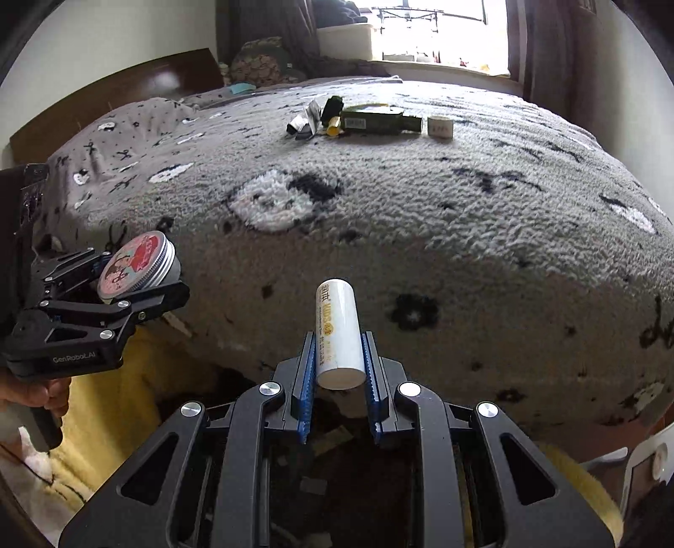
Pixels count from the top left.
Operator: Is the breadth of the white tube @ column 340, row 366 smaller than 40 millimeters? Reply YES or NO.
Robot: YES.
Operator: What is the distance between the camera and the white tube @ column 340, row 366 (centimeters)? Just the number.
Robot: 9.2
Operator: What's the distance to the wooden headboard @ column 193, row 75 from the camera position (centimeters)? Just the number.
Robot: 112.0
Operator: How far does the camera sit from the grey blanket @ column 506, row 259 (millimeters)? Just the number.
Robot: 129
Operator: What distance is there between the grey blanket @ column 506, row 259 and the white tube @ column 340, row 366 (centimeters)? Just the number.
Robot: 11.3
